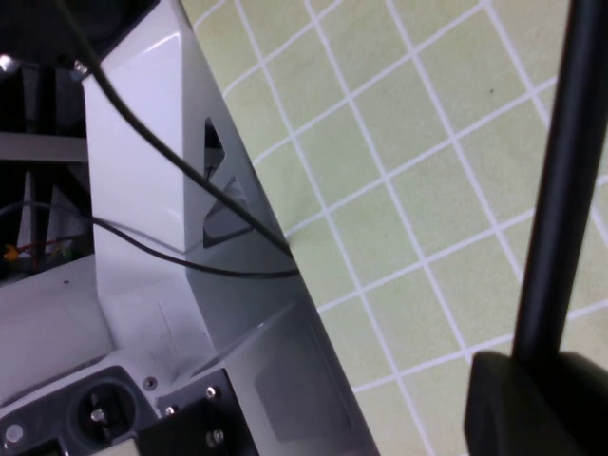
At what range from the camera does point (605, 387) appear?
99 mm
